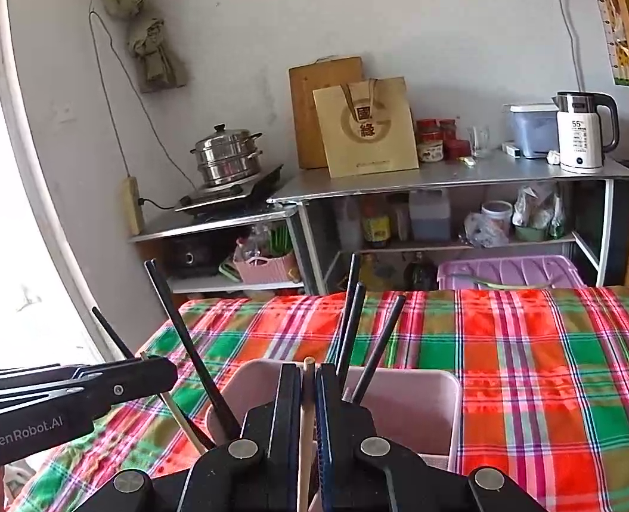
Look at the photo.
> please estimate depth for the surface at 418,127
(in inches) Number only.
51.9
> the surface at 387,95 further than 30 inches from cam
Yes.
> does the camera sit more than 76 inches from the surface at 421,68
No.
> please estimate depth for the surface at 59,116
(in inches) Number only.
41.2
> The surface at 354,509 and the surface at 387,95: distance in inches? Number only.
48.2
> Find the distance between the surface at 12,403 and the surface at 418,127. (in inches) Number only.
56.7
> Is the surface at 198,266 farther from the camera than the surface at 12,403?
Yes.
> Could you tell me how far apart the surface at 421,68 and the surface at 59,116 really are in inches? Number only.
54.6
